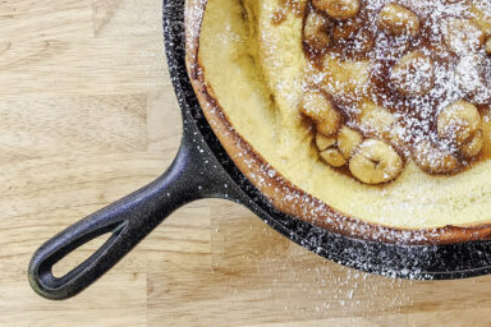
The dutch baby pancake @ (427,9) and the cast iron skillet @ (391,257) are 6 inches apart.
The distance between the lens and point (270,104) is 30 inches.
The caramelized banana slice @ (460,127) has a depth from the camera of 30 inches.
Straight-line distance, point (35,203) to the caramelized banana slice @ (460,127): 11 inches.
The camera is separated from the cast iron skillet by 30 inches.
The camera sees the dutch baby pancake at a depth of 30 inches.
